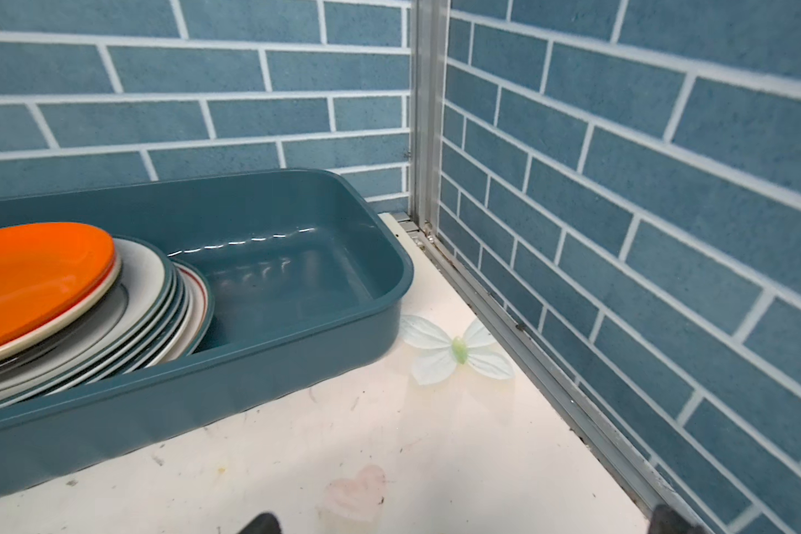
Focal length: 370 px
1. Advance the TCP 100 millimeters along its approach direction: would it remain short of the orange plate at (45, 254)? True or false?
True
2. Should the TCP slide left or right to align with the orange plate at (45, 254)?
left
